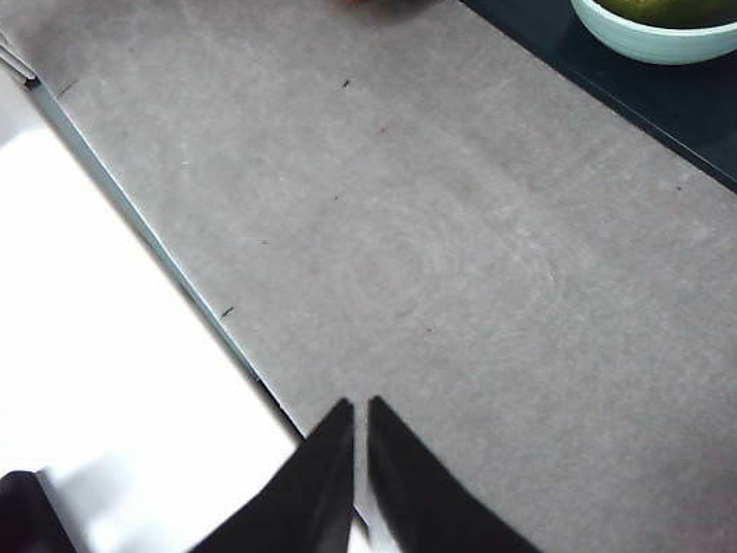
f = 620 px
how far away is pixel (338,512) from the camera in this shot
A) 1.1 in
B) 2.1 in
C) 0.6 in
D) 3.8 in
D) 3.8 in
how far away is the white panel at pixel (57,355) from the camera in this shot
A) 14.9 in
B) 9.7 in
A) 14.9 in
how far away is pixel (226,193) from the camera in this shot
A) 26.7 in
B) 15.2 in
B) 15.2 in
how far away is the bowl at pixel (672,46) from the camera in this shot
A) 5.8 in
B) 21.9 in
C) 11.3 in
C) 11.3 in
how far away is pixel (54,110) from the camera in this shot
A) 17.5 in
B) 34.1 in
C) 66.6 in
A) 17.5 in
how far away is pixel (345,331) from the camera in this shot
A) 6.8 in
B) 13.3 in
B) 13.3 in
